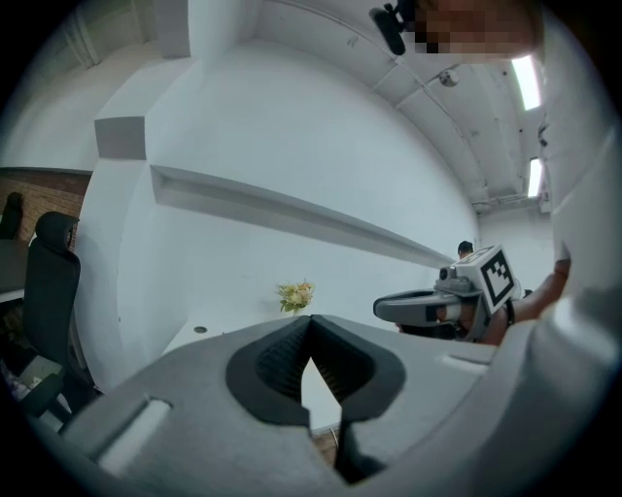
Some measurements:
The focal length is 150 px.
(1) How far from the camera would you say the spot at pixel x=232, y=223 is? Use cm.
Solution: 72.8 centimeters
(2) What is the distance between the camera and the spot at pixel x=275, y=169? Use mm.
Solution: 669 millimeters
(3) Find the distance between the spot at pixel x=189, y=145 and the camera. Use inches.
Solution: 19.6 inches
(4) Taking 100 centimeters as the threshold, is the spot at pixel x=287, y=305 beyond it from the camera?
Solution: no
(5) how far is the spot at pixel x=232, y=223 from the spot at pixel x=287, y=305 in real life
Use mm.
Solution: 511 millimeters
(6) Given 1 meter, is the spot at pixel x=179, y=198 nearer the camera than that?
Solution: yes
